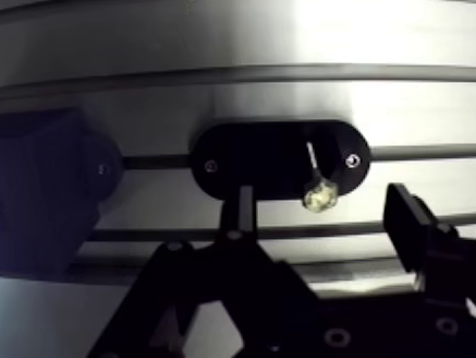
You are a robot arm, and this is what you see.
To grasp the black oval holder near (253,154), the gripper must open about 43 millimeters.
The straight-line distance between the black oval holder near (253,154) and the small silver bolt near (352,160) is 56 millimeters.
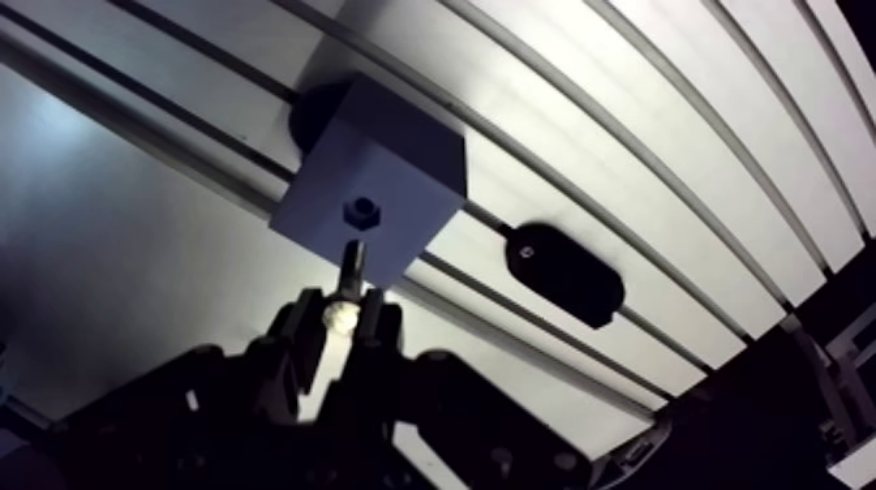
To grasp the blue-grey block near (385,159), the gripper must open about 74 millimeters.
